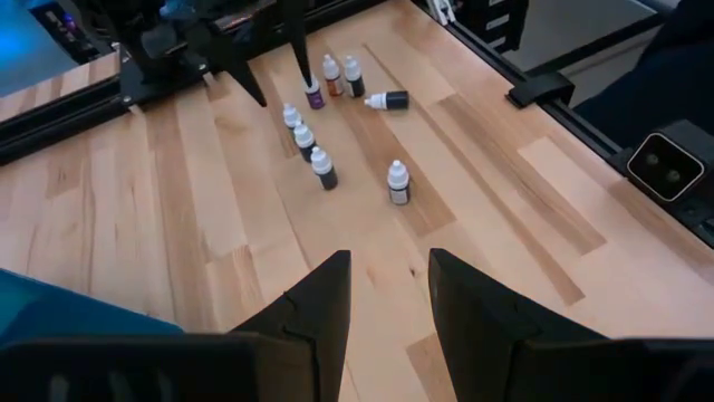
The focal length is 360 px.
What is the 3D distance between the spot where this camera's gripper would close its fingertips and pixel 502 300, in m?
0.042

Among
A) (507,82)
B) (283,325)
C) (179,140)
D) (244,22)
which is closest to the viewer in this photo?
(283,325)

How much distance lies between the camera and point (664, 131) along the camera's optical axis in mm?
259

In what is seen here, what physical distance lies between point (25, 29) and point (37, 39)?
0.387 ft

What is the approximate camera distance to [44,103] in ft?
1.794

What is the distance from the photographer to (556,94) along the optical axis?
0.365 m

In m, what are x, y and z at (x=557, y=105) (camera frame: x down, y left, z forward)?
(-0.100, -0.200, 0.362)

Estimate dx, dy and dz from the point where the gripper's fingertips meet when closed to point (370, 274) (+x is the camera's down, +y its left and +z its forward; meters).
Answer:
(0.038, 0.000, 0.189)

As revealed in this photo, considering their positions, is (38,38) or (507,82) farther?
(38,38)

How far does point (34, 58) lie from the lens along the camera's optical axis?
236.2 centimetres

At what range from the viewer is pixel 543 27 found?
175.2 centimetres

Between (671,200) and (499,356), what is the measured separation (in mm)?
295

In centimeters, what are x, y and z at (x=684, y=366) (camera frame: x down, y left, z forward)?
(1.6, -3.2, 3.5)

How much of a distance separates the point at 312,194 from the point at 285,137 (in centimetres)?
9.3

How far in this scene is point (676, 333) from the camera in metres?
0.235

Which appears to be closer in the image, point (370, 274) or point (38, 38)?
point (370, 274)

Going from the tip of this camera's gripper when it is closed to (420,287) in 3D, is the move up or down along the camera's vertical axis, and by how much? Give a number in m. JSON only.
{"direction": "down", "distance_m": 0.046}

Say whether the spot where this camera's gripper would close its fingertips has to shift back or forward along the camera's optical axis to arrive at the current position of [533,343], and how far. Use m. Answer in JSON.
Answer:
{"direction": "back", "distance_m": 0.053}

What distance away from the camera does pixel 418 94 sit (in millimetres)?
408

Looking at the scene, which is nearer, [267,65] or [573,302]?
[573,302]

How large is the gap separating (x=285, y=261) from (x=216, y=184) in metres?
0.133

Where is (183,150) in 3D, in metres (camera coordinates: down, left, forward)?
(-0.065, 0.210, 0.430)

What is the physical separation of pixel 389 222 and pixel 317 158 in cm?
8.7

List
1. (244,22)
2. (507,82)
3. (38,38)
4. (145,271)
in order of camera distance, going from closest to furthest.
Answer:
(145,271), (507,82), (244,22), (38,38)

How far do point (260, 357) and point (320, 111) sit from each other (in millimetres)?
408

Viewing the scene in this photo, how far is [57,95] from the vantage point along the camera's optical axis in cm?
55.3

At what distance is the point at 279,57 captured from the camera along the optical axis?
503 millimetres
